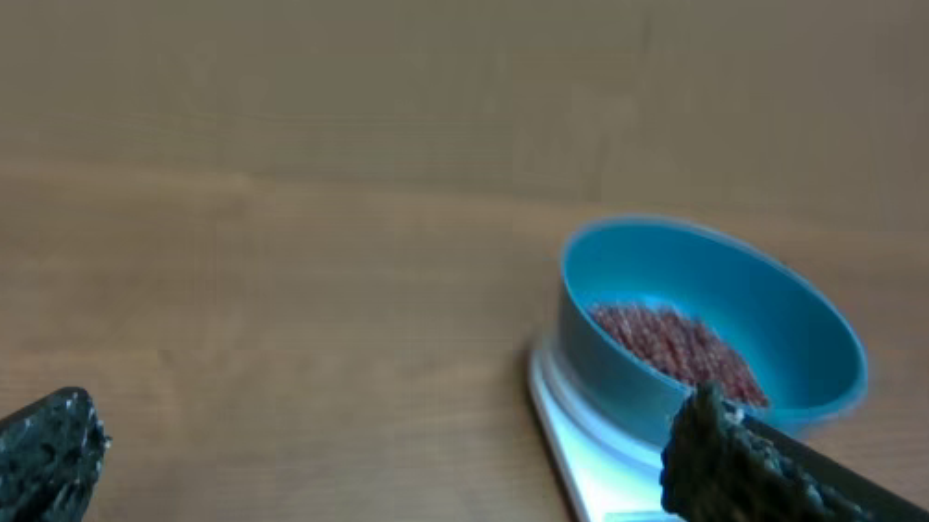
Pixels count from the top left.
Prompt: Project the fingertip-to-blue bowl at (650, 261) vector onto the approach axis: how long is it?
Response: 29.6 centimetres

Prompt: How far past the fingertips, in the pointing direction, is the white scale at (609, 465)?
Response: 17.1 centimetres

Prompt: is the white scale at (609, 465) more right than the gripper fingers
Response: Yes

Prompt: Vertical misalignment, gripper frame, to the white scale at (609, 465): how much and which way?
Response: Down: 20.7 centimetres

